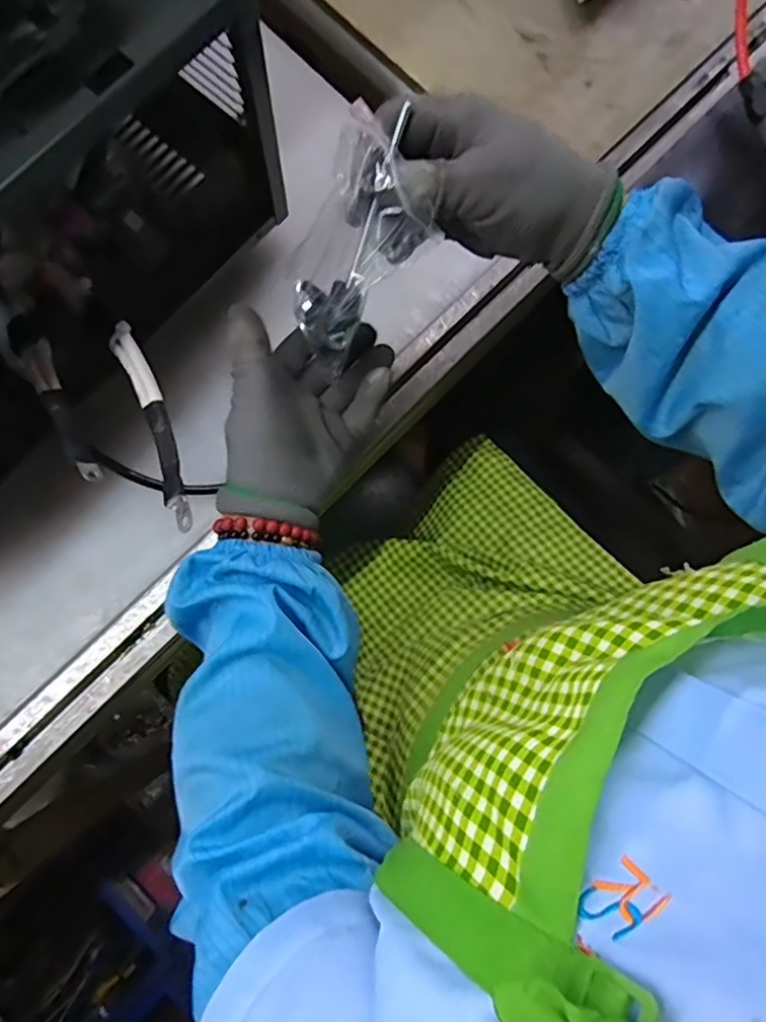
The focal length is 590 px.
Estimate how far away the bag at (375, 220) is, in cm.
33.7
